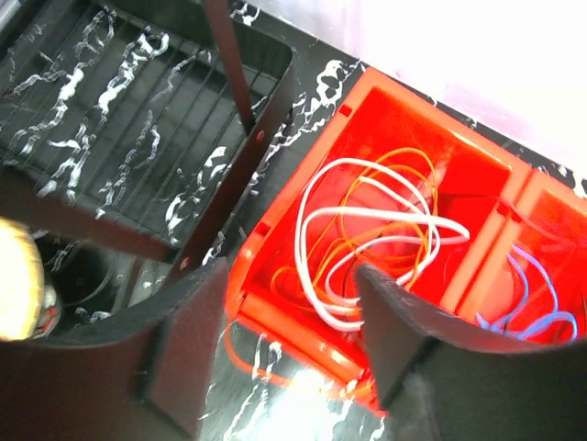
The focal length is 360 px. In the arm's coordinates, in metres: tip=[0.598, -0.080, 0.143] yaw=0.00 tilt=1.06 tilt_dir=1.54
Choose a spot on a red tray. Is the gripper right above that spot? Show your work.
Red tray: pixel (382, 118)
Going straight down, the gripper lands at: (281, 280)
Error right in the picture ≈ 0.066 m
Error up in the picture ≈ 0.109 m
Picture right, in the arm's axes = (cos(yaw), sin(yaw)) = (cos(0.00), sin(0.00)) = (1.000, 0.000)
Picture up, in the arm's axes = (-sin(yaw), cos(yaw)) = (0.000, 1.000)
Move = error right * picture right + error up * picture up = 0.066 * (1.000, 0.000) + 0.109 * (0.000, 1.000) = (0.066, 0.109) m
Goal = tip + move = (0.598, -0.080) + (0.066, 0.109) = (0.664, 0.029) m
Length of the move = sqrt(0.066^2 + 0.109^2) = 0.127 m
Lined up (within 0.02 m)? 0.127 >= 0.02, so no
